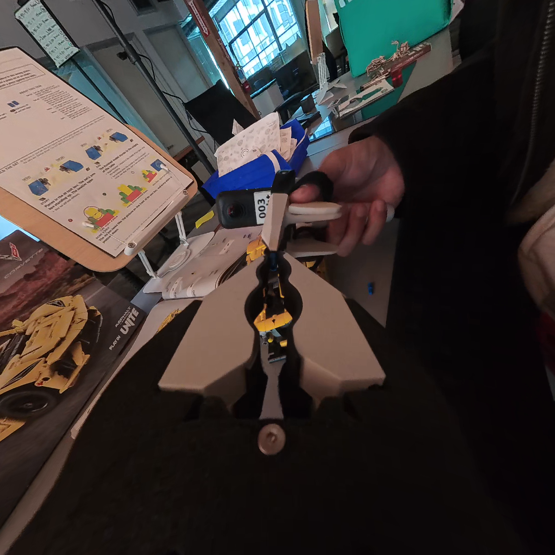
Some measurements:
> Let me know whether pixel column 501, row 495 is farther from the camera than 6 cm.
Yes
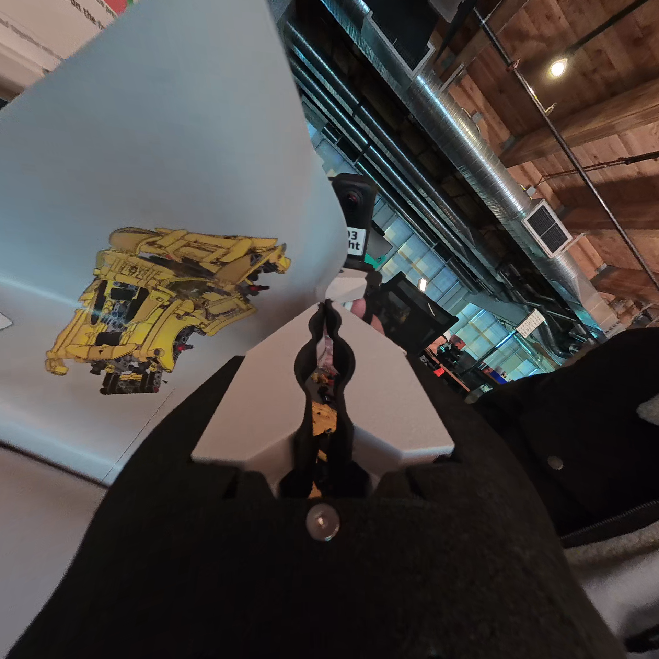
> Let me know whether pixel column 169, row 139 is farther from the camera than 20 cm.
No
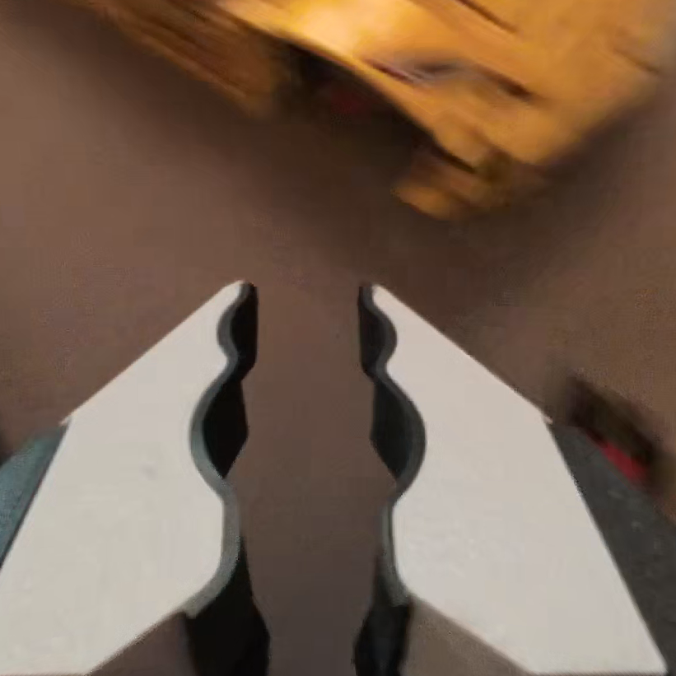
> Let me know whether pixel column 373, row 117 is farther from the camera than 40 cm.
No
